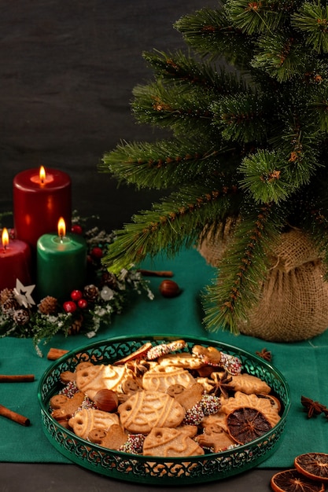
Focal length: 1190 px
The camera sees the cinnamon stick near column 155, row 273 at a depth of 1.830 m.
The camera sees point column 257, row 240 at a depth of 1.443 m.
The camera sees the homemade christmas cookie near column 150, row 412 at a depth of 1.410 m.
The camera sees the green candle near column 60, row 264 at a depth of 1.667 m.
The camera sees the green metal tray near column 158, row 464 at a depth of 1.346 m.
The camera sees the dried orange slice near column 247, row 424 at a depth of 1.399 m.
